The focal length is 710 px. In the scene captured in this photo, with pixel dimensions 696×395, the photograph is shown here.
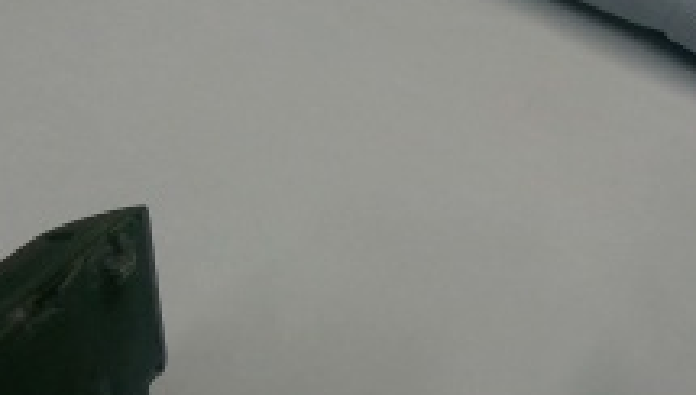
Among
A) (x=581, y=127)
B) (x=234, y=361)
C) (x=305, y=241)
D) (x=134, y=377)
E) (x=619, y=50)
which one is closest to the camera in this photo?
(x=134, y=377)

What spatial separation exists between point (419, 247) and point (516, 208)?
0.033m

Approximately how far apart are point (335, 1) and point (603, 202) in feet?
0.437

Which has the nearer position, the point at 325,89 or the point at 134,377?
the point at 134,377

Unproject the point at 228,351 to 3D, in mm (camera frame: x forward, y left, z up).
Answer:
(175, 28, -37)

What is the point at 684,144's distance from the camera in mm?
223

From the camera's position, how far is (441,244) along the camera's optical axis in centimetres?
19.6

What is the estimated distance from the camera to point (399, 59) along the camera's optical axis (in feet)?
0.828

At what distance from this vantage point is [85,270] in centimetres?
7.8

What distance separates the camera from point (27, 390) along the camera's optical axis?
69mm

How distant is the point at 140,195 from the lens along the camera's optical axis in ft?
0.686

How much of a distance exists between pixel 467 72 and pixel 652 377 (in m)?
0.126

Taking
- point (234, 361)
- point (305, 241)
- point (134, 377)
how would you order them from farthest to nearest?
1. point (305, 241)
2. point (234, 361)
3. point (134, 377)

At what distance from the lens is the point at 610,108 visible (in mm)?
235

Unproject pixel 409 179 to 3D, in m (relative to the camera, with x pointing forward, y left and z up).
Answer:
(0.212, -0.019, 0.005)

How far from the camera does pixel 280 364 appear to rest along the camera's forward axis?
0.563 ft

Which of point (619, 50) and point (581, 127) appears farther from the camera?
point (619, 50)

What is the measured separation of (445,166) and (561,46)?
81mm

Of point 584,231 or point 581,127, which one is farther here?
point 581,127

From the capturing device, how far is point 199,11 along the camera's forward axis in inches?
10.67

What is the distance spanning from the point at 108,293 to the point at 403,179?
13.9 centimetres

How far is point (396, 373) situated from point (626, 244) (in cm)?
7.9

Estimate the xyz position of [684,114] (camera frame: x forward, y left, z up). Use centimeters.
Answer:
(23.3, -11.8, 2.9)
